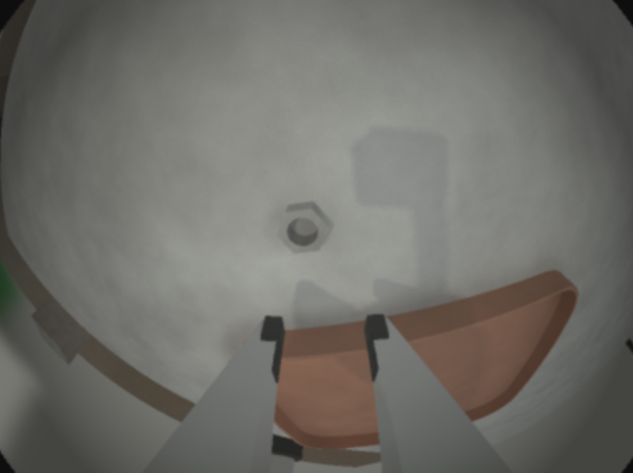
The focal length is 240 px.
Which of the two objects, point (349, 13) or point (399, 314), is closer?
point (349, 13)

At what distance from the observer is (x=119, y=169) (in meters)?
0.096

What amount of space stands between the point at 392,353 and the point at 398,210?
0.062 meters

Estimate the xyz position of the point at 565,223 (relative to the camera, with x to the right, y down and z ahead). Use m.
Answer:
(0.168, -0.010, 0.096)

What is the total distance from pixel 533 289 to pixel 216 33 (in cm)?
22.4

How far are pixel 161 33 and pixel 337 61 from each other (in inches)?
3.44

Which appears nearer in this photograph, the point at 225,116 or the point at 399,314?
the point at 225,116

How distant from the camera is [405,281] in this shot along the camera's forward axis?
0.119 m

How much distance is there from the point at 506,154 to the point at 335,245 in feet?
0.323

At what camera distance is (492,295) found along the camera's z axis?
0.117m

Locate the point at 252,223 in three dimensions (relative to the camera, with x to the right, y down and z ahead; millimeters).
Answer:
(-30, -6, 108)

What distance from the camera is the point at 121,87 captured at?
0.250 feet

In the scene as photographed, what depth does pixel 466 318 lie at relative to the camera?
0.110 metres

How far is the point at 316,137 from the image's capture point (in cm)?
9.0

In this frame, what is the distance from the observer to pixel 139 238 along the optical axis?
11.5 centimetres

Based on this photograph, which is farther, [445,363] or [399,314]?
[445,363]

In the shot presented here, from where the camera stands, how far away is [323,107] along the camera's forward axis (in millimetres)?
84

